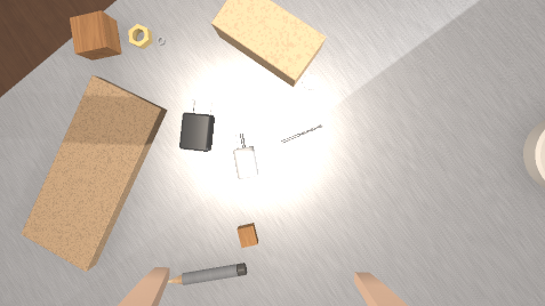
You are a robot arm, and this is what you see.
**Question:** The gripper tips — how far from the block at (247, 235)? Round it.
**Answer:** About 0.24 meters from the block at (247, 235).

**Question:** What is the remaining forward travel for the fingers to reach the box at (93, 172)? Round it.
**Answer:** The box at (93, 172): 0.25 meters.

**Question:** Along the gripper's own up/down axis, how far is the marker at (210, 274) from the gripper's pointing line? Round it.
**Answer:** Offset is 0.14 meters down.

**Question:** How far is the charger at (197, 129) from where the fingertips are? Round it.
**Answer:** Approximately 0.25 meters.

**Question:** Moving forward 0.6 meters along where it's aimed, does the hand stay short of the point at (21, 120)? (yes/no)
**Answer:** no

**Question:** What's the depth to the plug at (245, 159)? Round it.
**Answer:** Depth: 0.37 meters.

